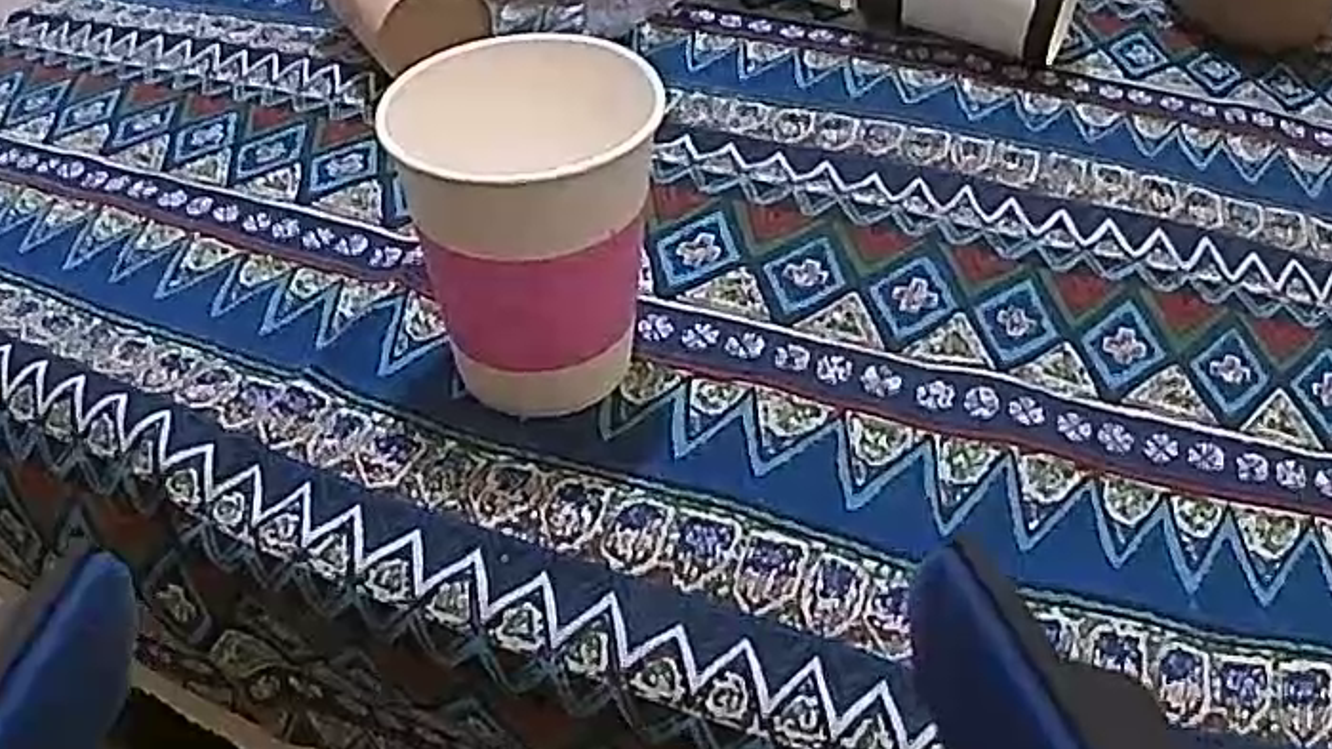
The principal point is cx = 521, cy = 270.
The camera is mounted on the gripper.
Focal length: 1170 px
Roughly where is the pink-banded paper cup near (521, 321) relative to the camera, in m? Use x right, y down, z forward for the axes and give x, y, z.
(0.003, 0.017, 0.313)

